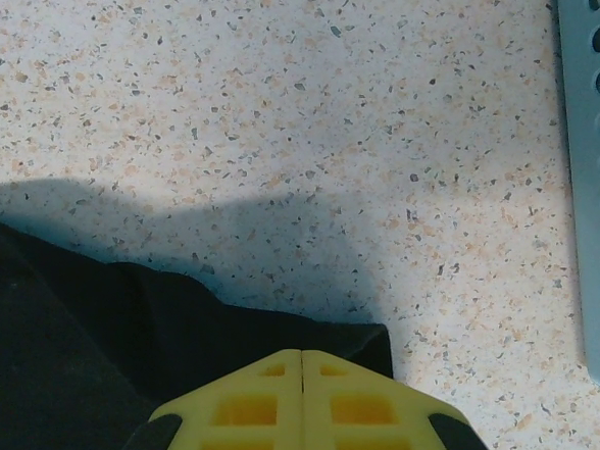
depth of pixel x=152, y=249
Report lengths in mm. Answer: 155
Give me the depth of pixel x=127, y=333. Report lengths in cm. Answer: 15.4
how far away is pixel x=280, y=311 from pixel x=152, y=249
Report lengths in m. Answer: 0.055
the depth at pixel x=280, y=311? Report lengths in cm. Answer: 15.9
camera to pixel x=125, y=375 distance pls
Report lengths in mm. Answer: 151
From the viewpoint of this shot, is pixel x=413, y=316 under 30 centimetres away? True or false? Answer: true
